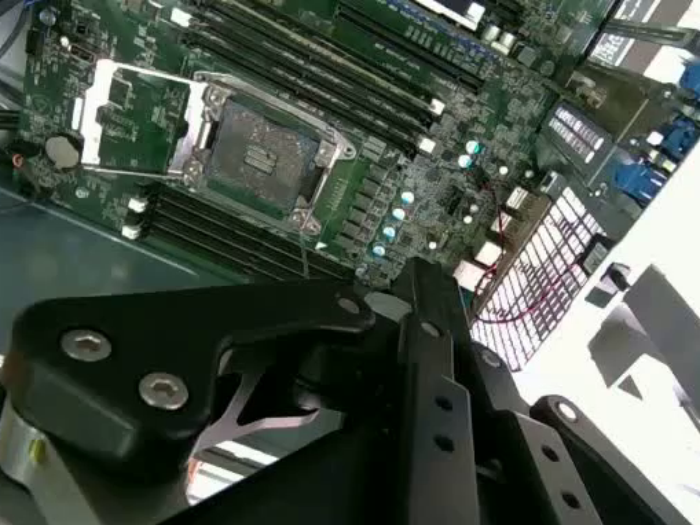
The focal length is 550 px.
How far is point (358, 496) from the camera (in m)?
0.076
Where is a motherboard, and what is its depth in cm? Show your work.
Location: (253, 138)
Edge pixels: (24, 143), (535, 143)
Span in the image = 535 - 24 = 511 px
True span ≈ 31.7 cm
Depth = focal length · true span / span in the image = 550 · 31.7 / 511 = 34.1 cm
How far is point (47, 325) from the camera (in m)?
0.073
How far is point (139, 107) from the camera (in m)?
0.326
